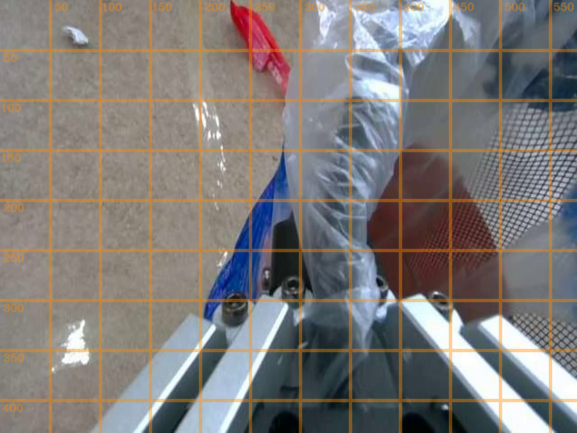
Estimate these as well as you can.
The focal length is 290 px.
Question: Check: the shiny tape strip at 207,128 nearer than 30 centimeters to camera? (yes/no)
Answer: No

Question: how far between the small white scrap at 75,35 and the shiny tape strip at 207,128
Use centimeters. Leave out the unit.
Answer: 24.4

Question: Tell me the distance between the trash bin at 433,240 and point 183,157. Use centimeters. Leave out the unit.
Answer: 41.2

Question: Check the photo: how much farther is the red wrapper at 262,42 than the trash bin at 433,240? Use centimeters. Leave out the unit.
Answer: 39.3

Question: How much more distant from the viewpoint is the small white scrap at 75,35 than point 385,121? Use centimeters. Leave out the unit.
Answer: 40.0

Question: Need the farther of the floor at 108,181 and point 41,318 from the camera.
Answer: floor at 108,181

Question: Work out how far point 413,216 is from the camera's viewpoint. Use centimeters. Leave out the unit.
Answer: 21.5

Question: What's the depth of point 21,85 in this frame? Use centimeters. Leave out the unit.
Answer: 44.5

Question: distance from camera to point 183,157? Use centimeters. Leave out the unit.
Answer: 50.0

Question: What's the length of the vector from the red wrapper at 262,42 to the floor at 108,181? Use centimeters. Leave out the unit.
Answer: 35.8

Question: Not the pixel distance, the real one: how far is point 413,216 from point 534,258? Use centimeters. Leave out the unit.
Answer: 7.4

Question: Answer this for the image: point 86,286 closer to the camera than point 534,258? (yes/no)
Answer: No

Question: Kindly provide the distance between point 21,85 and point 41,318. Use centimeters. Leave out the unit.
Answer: 27.9

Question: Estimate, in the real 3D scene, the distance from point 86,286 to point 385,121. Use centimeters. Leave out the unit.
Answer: 42.5

